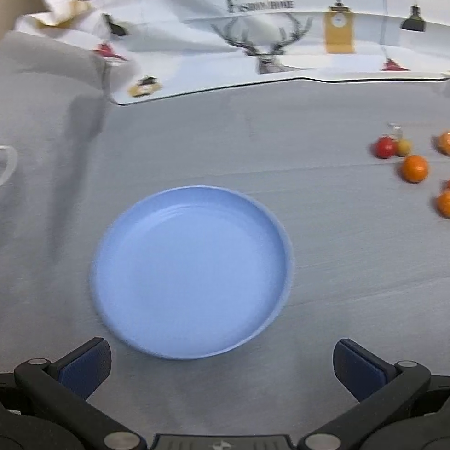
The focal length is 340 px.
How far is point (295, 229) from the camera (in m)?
0.381
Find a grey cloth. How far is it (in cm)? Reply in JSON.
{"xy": [4, 274], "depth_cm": 26.7}
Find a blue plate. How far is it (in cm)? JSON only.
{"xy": [188, 337], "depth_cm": 31.3}
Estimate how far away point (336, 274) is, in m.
0.348
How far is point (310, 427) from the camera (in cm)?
27.1
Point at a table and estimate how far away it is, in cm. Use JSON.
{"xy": [326, 245], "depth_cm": 36.7}
